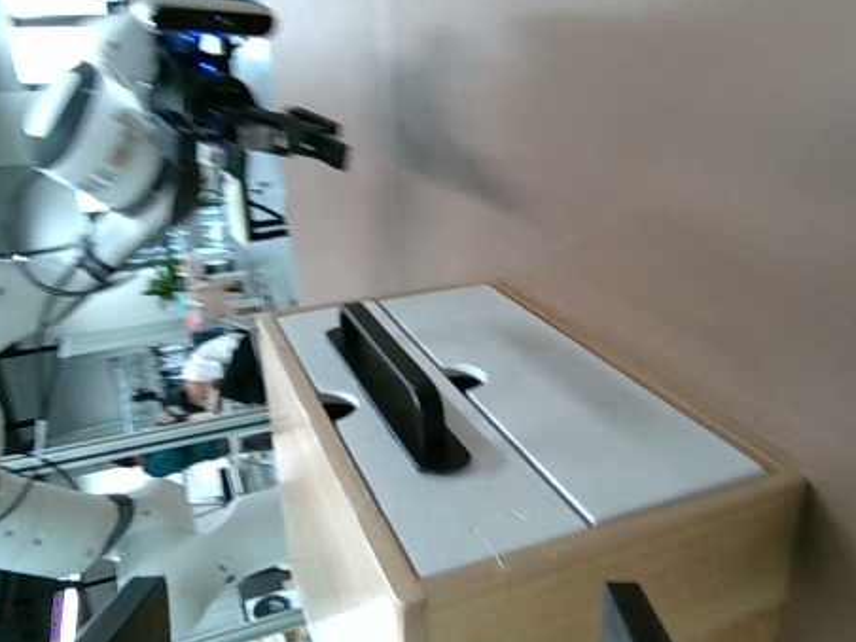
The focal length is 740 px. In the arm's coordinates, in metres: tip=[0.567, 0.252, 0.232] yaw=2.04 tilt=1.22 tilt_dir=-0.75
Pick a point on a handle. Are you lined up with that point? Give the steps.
Handle: at (400, 391)
Spot straight below the gripper: right of the image
Error right in the image ≈ -0.211 m
Error up in the image ≈ -0.077 m
Image right, in the arm's axes = (cos(yaw), sin(yaw)) = (cos(2.04), sin(2.04)) = (-0.452, 0.892)
Image up, in the arm's axes = (-sin(yaw), cos(yaw)) = (-0.892, -0.452)
Move = error right · image right + error up · image up = -0.211 · (-0.452, 0.892) + (-0.077) · (-0.892, -0.452) = (0.164, -0.153) m
New position = tip + move = (0.567, 0.252) + (0.164, -0.153) = (0.731, 0.099) m
Length of the move = √(0.164² + (-0.153)²) = 0.224 m
Lined up (within 0.02 m)? 0.224 ≥ 0.02, so no
